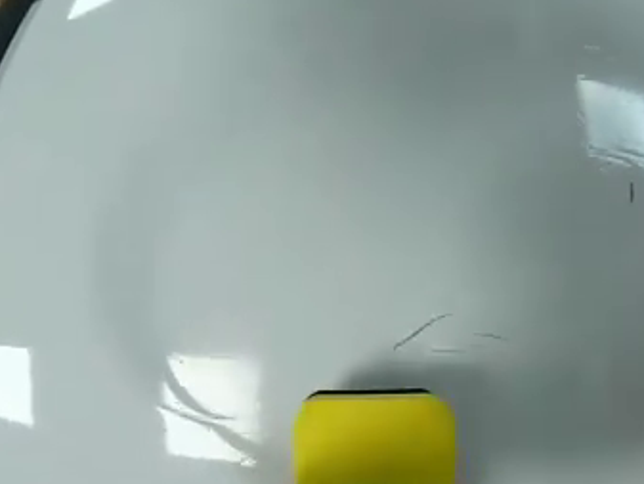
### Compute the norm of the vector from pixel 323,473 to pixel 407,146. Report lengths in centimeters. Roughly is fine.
13 centimeters

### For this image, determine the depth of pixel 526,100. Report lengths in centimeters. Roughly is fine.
17 centimeters

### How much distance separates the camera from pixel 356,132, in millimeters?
177 millimeters

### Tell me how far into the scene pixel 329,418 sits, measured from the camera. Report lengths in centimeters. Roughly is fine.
10 centimeters

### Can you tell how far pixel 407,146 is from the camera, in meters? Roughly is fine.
0.17 meters

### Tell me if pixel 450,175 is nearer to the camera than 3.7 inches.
nope

